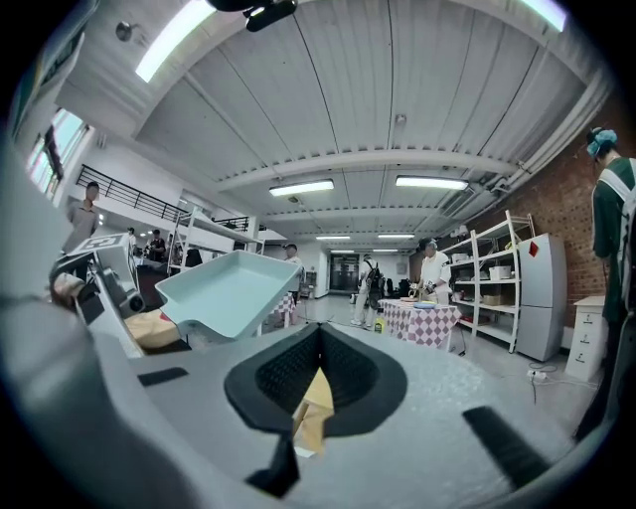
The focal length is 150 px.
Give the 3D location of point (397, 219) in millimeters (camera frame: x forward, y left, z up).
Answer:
(4325, -2390, 975)

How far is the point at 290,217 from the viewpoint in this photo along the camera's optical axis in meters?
4.54

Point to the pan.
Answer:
[224,289]

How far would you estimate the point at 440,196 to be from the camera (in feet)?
9.16

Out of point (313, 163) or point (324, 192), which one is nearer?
point (313, 163)

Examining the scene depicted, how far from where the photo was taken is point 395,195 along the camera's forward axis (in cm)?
310.6

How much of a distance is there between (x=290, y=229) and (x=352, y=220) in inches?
97.38

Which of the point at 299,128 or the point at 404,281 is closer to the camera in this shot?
the point at 299,128

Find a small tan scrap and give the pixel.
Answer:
(310, 407)

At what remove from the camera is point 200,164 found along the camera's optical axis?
226.2 cm

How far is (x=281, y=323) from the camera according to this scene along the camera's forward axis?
294.1 centimetres

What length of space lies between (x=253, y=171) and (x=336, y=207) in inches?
89.48

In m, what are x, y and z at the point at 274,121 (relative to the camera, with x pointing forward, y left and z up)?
(1.572, 0.594, 1.692)

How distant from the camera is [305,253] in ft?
21.12

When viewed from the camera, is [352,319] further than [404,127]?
Yes

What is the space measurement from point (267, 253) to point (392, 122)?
646.5 centimetres

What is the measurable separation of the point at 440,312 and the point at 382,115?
229.8 centimetres

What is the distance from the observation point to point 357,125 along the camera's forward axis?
1579 mm

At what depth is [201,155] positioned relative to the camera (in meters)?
2.03
